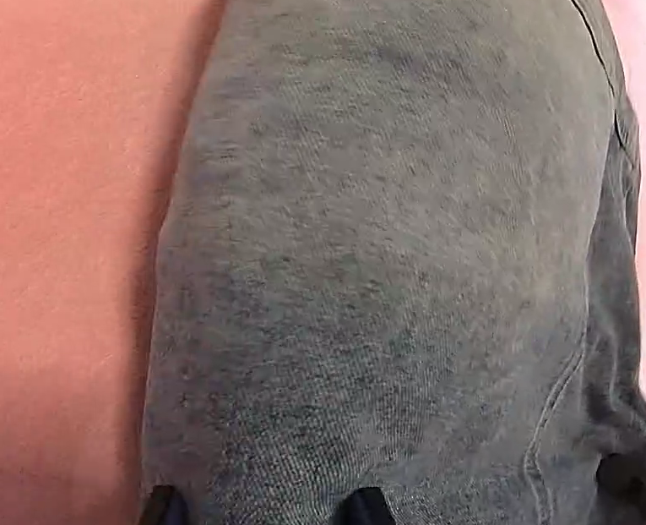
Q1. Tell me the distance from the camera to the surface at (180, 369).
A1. 0.11 m

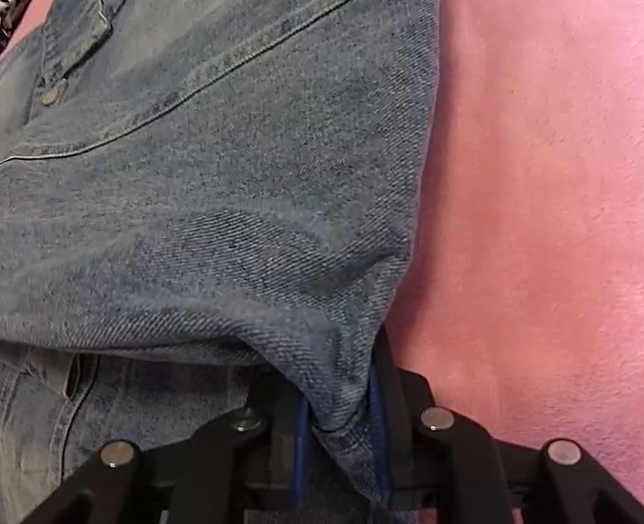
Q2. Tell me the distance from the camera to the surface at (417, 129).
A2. 0.12 m

